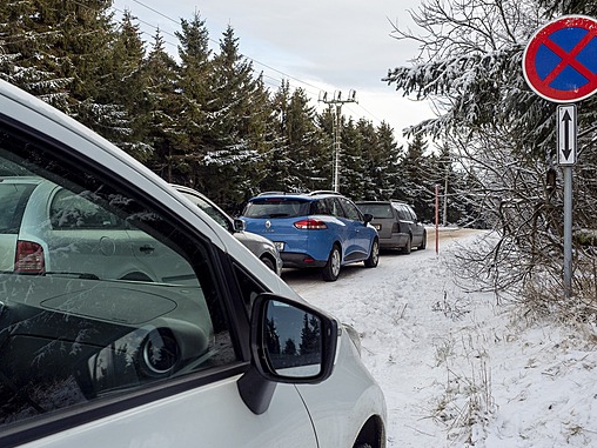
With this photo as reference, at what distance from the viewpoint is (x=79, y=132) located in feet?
3.66

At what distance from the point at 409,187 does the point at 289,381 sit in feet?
32.8

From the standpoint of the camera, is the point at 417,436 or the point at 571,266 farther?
the point at 571,266

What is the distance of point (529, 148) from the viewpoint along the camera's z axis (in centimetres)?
670

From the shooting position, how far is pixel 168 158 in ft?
94.8

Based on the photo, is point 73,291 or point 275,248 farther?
point 275,248

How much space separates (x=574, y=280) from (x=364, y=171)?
47593mm

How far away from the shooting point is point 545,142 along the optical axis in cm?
622

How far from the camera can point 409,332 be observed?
20.5 ft

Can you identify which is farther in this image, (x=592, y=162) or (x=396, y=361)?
(x=592, y=162)

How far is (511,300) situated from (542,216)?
1.09 metres

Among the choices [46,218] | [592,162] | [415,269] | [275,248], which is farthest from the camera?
[415,269]

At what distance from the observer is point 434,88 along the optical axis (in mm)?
7092

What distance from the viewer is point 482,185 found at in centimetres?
737

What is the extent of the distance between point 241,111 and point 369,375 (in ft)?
106

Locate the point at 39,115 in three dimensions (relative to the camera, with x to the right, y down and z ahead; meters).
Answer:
(-0.51, -0.21, 1.03)

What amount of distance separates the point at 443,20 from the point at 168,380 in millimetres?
7351

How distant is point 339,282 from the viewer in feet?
33.8

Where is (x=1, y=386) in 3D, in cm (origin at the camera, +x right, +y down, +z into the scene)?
(-56, 31, 99)

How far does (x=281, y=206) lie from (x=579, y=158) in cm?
522

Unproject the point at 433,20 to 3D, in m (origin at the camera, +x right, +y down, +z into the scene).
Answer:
(1.87, -2.83, 7.49)

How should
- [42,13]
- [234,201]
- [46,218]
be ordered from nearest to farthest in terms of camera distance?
1. [46,218]
2. [42,13]
3. [234,201]

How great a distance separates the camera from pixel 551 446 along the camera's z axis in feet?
10.3
